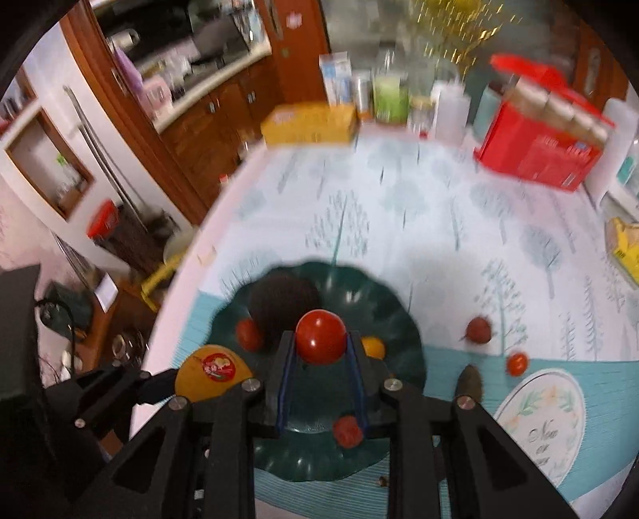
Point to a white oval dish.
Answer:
[547,419]

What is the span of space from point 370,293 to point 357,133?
35.1cm

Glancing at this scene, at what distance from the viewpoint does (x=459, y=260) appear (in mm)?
271

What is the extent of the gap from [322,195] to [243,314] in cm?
20.8

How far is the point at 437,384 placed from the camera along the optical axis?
0.700ft

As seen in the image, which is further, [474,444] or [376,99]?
[376,99]

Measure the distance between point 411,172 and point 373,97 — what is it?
19.1 cm

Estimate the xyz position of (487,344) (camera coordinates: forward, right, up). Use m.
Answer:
(0.219, 0.186, -0.078)

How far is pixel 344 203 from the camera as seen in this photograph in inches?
13.38

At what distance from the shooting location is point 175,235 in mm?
1181

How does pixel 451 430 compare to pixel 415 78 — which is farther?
pixel 415 78

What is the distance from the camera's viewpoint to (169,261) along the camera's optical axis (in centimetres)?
109.7

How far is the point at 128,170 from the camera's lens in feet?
2.774

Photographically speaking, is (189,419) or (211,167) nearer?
(189,419)

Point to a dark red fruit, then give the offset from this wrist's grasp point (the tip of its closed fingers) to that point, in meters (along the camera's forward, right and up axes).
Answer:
(478,329), offset (0.078, 0.160, -0.019)

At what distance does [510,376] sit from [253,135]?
1666mm

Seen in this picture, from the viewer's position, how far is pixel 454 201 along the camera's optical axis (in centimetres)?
31.3

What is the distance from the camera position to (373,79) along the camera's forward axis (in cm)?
34.1

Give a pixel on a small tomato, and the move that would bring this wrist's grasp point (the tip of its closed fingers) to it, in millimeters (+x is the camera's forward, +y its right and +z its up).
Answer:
(517, 363), offset (54, 207, -57)

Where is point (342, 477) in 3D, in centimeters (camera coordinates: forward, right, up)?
(16.5, 2.0, -18.3)

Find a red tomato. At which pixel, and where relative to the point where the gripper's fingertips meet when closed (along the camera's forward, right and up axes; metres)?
(322, 337), offset (-0.023, 0.000, 0.008)
